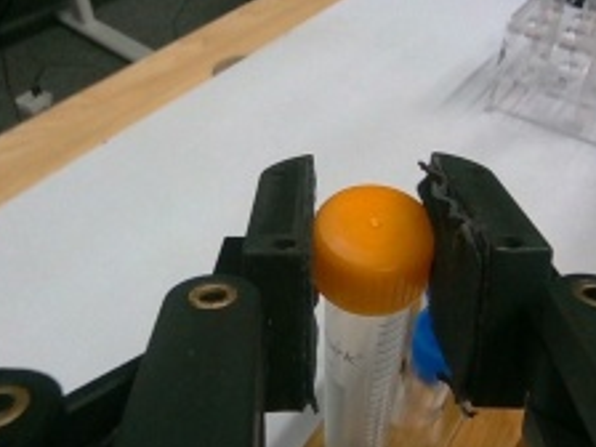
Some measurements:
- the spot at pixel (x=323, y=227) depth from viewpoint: 89 mm.
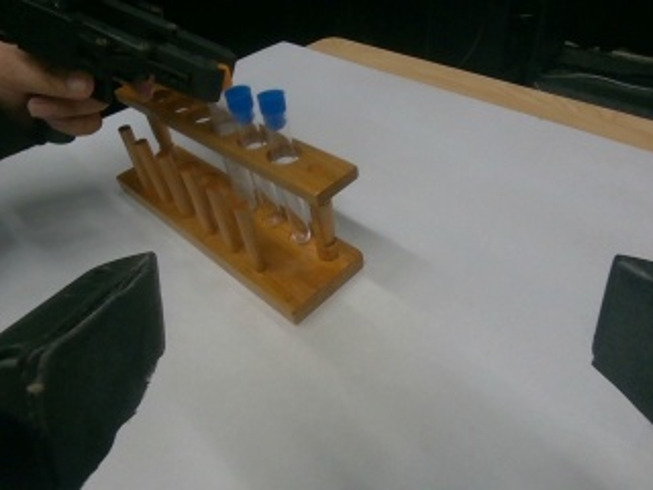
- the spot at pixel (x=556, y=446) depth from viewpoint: 217 mm.
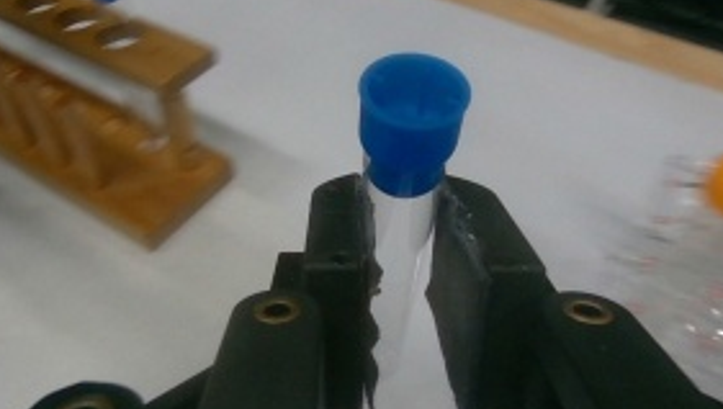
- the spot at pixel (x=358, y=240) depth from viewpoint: 78 mm.
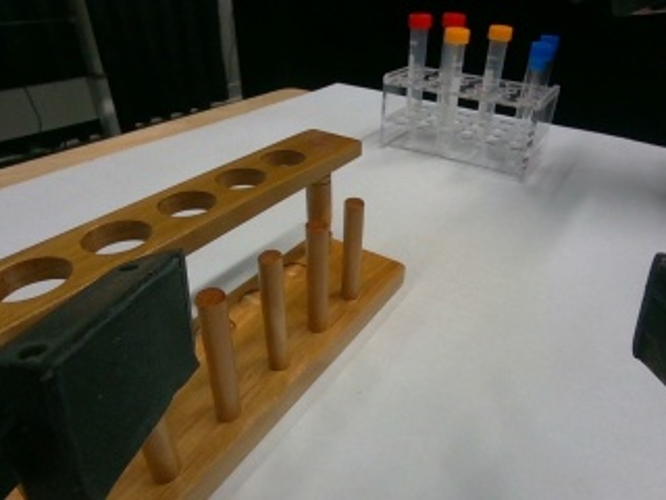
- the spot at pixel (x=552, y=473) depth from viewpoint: 172 mm.
